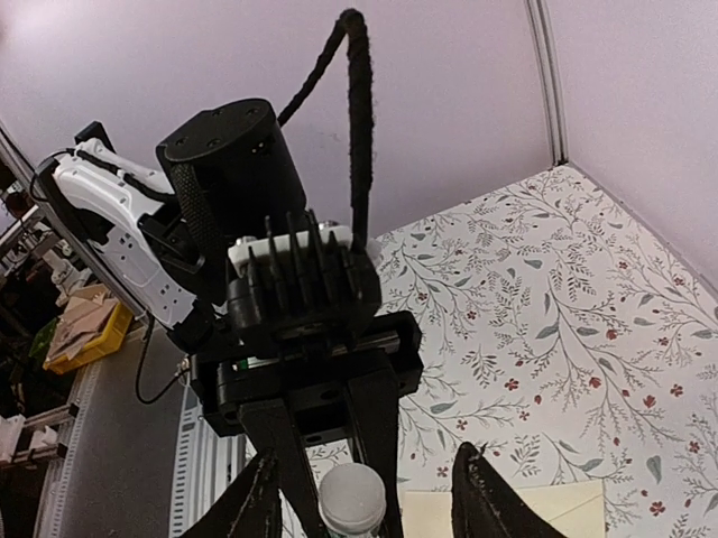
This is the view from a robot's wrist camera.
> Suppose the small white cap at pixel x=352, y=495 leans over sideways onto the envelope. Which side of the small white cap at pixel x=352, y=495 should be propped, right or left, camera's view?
right
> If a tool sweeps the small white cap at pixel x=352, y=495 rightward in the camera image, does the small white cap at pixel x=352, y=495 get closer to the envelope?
yes
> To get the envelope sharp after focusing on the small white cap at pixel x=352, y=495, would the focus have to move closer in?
no
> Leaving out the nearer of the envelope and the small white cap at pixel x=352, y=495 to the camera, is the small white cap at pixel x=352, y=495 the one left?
no
